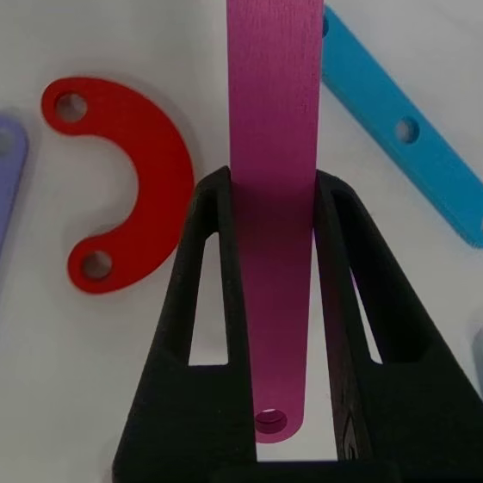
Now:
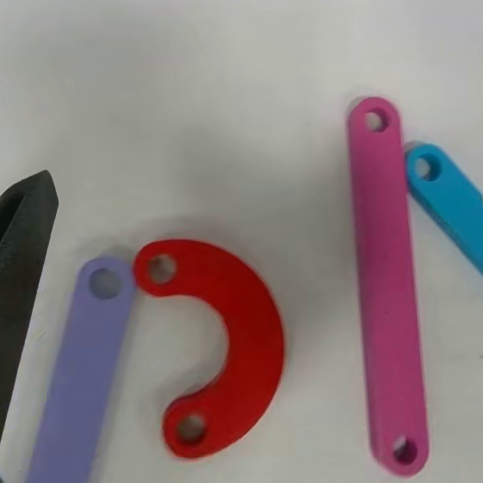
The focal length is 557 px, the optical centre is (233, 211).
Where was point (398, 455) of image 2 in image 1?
hidden
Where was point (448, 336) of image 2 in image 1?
hidden
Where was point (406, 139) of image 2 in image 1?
out of view
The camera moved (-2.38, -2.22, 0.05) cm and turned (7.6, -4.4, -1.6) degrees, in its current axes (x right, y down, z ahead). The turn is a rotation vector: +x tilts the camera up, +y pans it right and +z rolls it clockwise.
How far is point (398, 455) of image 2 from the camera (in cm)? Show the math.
Match in image 1: hidden, so can't triangulate
Estimated depth ≈ 19.1 cm
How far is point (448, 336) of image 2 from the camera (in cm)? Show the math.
Match in image 1: hidden, so can't triangulate
Estimated depth ≈ 19.9 cm
